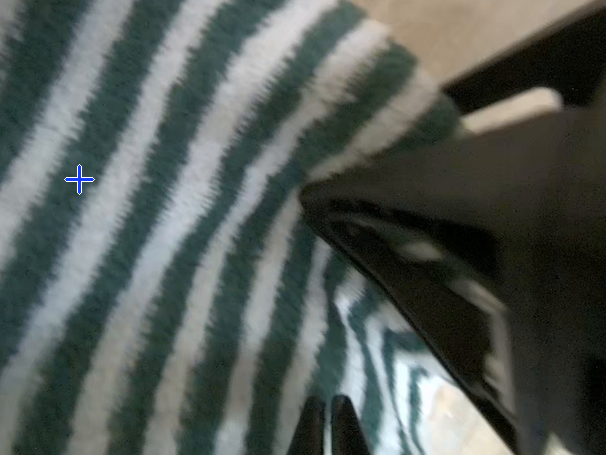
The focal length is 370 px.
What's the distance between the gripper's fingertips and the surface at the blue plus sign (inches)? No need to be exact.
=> 3 in from the fingertips.
